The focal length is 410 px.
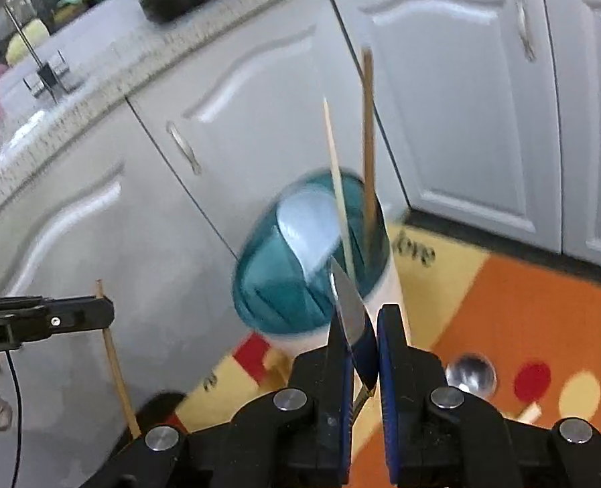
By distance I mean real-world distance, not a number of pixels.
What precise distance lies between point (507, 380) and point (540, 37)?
1.710 ft

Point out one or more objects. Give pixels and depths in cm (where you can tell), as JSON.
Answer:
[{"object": "thin metal utensil", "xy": [350, 307]}, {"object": "holder", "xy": [306, 274], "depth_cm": 33.3}]

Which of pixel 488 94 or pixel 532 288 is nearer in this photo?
pixel 532 288

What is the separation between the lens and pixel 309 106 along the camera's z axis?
2.710ft

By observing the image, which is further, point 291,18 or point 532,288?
point 291,18

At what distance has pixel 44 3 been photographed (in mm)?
913

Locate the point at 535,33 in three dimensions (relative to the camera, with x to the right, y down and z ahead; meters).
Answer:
(0.354, -0.322, 0.499)

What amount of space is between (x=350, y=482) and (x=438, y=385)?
0.244 m

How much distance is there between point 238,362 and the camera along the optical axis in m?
0.411

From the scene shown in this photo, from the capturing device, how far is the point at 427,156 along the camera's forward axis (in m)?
0.931

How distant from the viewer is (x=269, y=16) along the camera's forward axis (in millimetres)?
690

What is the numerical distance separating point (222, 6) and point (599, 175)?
0.730 metres

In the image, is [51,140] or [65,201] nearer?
[51,140]

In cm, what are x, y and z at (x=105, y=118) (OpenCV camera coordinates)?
(-31.3, -18.9, 58.1)

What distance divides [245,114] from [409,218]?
60.2cm

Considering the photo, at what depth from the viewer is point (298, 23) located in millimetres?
734

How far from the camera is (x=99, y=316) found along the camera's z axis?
0.800ft

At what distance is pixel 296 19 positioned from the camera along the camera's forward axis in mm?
729
